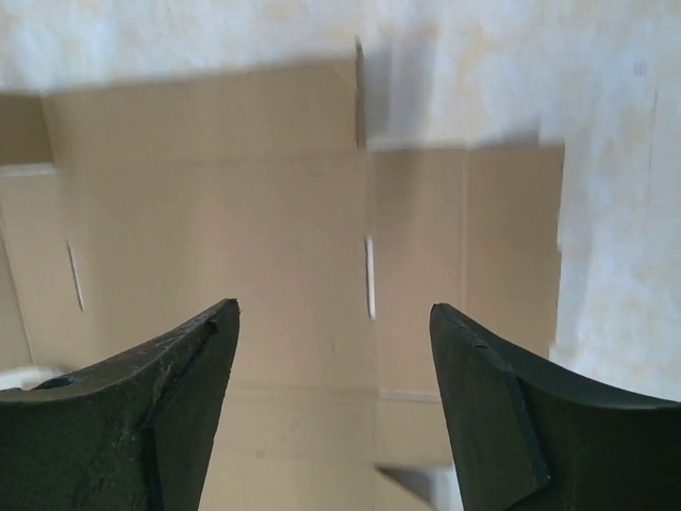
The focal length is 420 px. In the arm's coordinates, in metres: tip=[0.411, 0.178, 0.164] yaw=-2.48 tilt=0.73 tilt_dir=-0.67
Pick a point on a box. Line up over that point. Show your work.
Box: at (195, 192)
Where the gripper would land: (377, 251)
Error right in the image ≈ -0.138 m
Error up in the image ≈ 0.041 m
Image right, in the arm's axes = (cos(yaw), sin(yaw)) = (cos(-2.48), sin(-2.48)) = (-0.789, -0.614)
Image up, in the arm's axes = (-sin(yaw), cos(yaw)) = (0.614, -0.789)
Move = error right · image right + error up · image up = -0.138 · (-0.789, -0.614) + 0.041 · (0.614, -0.789) = (0.134, 0.052) m
Goal = tip + move = (0.411, 0.178) + (0.134, 0.052) = (0.545, 0.230) m
Distance to move = √(0.134² + 0.052²) = 0.144 m
Lined up to begin with (within 0.02 m)? 0.144 ≥ 0.02, so no
